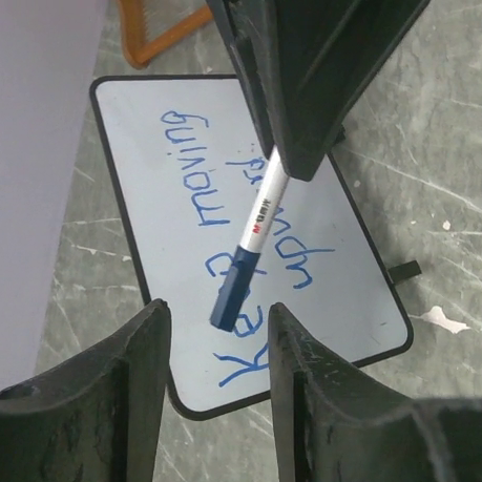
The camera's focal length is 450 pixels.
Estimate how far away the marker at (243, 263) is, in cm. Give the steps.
True size ~ 7.6 cm
Opposite edges: (220, 328), (281, 163)
Size in the image = sqrt((281 - 220)**2 + (328 - 163)**2) = 176 px
Distance = focal length * true size / size in the image = 450 * 7.6 / 176 = 19.4 cm
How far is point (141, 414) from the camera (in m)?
0.102
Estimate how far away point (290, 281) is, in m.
0.363
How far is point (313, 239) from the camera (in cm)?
38.8
